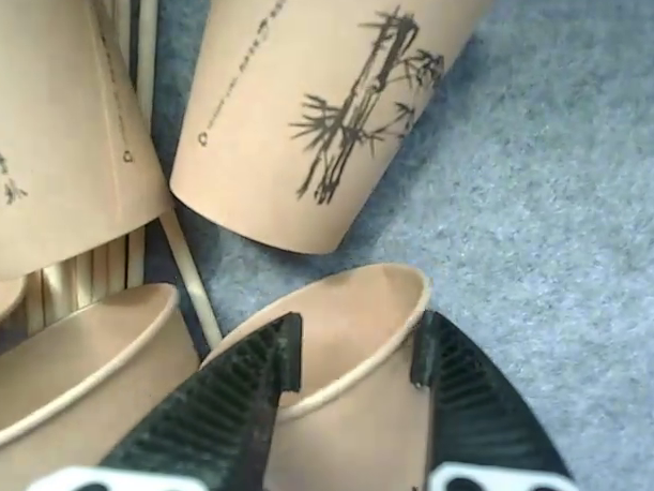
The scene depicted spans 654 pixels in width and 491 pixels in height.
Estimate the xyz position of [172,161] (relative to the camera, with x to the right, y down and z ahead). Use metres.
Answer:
(-0.050, -0.027, 0.157)

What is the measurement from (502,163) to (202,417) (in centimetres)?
11.5

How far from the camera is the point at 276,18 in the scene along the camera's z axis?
9.8cm

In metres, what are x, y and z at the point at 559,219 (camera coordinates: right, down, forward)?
(0.075, -0.008, 0.155)

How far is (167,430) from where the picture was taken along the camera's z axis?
0.291 feet

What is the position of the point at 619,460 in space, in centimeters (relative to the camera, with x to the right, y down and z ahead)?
(10.5, 7.7, 17.2)

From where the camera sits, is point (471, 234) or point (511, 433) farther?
point (471, 234)

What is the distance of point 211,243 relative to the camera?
0.162 meters

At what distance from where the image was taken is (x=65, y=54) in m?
0.112

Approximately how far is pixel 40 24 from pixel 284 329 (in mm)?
89

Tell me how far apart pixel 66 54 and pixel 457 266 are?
124 millimetres

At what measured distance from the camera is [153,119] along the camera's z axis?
15.4 centimetres

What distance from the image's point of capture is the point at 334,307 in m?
0.163

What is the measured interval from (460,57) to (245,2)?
7.5 centimetres

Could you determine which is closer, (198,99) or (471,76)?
(198,99)

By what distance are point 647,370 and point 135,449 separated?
0.539 ft

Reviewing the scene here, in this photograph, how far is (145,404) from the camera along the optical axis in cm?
11.9

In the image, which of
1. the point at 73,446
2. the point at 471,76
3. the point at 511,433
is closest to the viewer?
the point at 511,433

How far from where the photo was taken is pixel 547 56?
5.74 inches

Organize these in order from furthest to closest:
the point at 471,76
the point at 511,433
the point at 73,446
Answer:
the point at 471,76 → the point at 73,446 → the point at 511,433

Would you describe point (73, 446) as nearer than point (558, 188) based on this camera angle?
Yes

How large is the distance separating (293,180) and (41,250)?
0.061 m

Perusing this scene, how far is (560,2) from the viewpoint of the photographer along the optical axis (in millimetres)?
143
